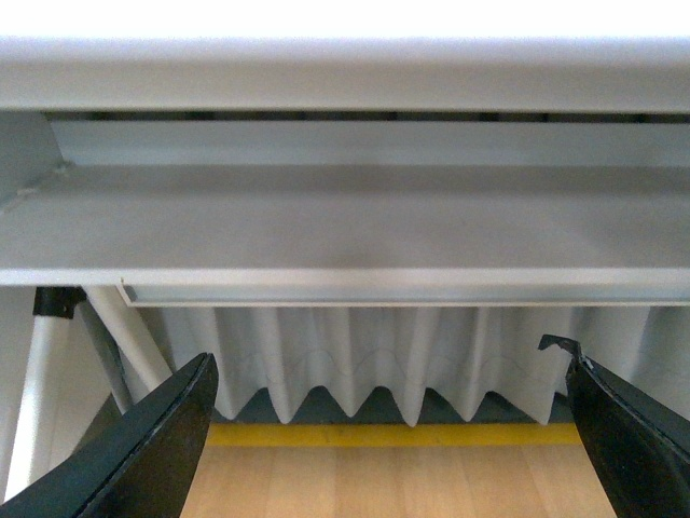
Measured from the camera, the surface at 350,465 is 78.2 cm away.
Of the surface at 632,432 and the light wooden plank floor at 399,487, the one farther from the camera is the light wooden plank floor at 399,487.
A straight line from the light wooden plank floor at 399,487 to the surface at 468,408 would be 19.2 cm long.
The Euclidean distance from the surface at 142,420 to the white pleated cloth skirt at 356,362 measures 77.7 cm.
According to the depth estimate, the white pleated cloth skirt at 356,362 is 83.3 cm from the camera.
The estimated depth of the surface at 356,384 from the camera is 84.7 cm.
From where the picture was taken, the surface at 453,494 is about 74.0 cm away.
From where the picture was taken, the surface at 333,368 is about 84.2 cm away.
